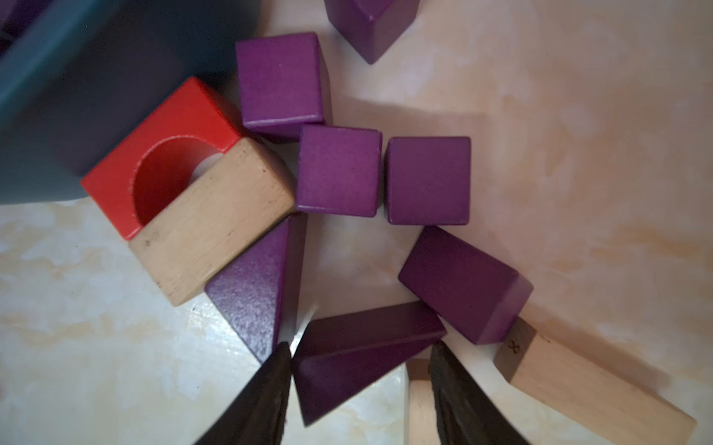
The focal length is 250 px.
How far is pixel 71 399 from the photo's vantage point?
0.12m

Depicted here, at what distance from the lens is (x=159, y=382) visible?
12.4 cm

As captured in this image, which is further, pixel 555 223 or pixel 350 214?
pixel 555 223

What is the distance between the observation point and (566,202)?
0.12m

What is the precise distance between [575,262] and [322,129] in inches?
5.02

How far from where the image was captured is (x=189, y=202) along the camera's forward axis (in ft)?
0.30

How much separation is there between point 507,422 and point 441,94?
114 mm

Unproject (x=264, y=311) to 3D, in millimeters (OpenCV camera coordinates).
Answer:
(-34, 33, 91)

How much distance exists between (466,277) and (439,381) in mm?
36

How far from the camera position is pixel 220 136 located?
0.09m

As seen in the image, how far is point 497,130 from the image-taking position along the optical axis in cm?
11.5

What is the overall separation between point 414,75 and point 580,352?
145 millimetres

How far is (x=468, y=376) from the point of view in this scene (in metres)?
0.08

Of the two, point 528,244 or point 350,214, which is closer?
point 350,214

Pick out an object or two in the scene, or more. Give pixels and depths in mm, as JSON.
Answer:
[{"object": "purple wedge", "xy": [355, 366], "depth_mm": 92}, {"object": "red arch block", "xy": [162, 154], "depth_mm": 96}, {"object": "long tan block", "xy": [578, 385], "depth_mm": 103}]

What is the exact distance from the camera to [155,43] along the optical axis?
0.07 metres

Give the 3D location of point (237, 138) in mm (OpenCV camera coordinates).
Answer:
(-44, -26, 91)
